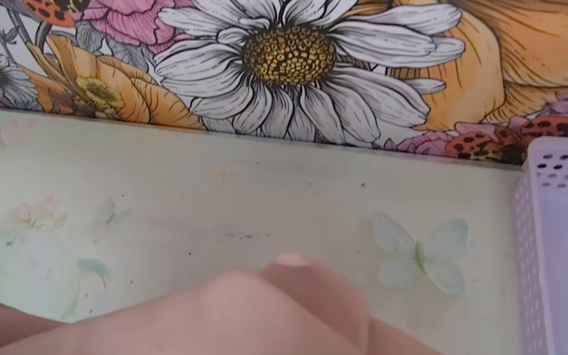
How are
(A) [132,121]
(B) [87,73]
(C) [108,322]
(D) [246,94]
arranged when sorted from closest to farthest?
(C) [108,322]
(D) [246,94]
(B) [87,73]
(A) [132,121]

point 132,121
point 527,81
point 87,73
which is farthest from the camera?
point 132,121

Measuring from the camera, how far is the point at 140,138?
1.899 ft

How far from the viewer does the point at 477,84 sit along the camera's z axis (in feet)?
1.336

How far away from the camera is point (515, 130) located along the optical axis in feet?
1.474

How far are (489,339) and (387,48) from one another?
0.279 meters

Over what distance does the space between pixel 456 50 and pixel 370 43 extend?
79 mm

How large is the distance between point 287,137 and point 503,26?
28.7 cm

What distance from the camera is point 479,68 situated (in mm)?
389

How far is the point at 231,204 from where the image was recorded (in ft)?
1.663

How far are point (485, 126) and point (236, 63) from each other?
0.283 m

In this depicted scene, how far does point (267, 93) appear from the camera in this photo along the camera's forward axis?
19.51 inches

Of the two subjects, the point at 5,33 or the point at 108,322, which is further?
the point at 5,33

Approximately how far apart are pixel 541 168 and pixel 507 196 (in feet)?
0.174

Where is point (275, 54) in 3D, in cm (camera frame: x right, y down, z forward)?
(-0.8, -11.9, 43.8)

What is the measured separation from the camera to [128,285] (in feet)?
1.564

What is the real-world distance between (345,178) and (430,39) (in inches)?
7.16

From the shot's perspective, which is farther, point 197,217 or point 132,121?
point 132,121

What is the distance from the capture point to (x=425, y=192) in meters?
0.475

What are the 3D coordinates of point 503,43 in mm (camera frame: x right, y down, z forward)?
(194, -109, 361)

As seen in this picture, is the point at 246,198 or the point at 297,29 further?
the point at 246,198

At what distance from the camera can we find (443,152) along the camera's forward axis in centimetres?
51.2

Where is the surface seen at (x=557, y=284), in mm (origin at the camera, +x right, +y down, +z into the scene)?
(274, 100, 405)
